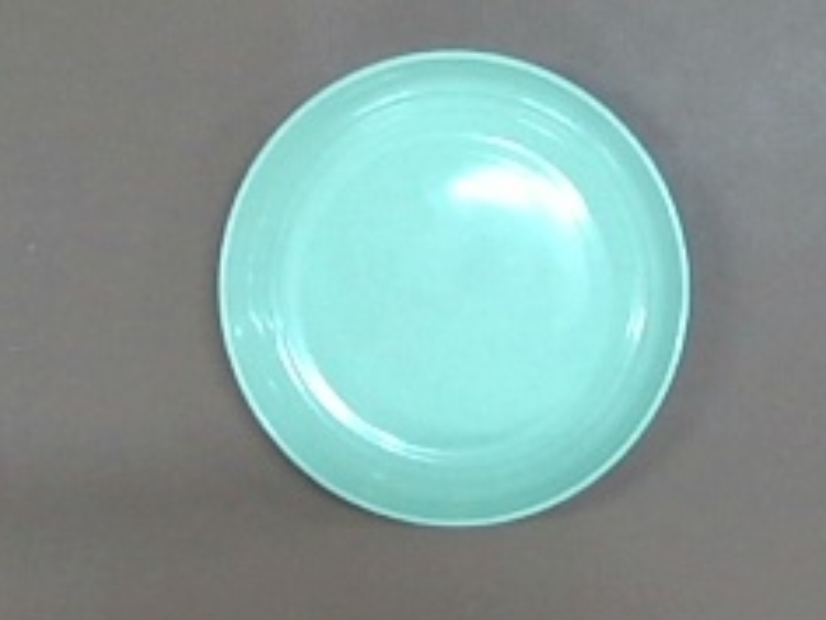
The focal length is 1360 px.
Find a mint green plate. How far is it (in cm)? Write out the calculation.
Location: (456, 246)
Edges: (455, 54), (455, 523)
Size in pixels = 523 - 54 = 469 px
Physical size ≈ 19.8 cm
Depth = focal length * physical size / size in pixels = 1360 * 19.8 / 469 = 57.4 cm
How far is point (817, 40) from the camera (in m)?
0.573
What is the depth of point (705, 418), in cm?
60.3
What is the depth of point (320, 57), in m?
0.578
